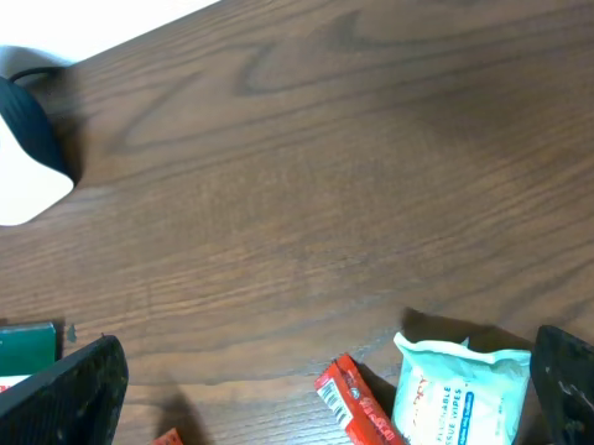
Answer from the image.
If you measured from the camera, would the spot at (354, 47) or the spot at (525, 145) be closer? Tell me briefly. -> the spot at (525, 145)
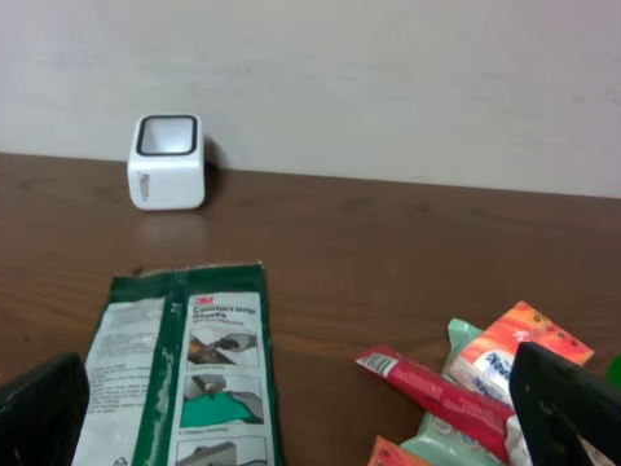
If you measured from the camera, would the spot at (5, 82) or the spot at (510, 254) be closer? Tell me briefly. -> the spot at (510, 254)
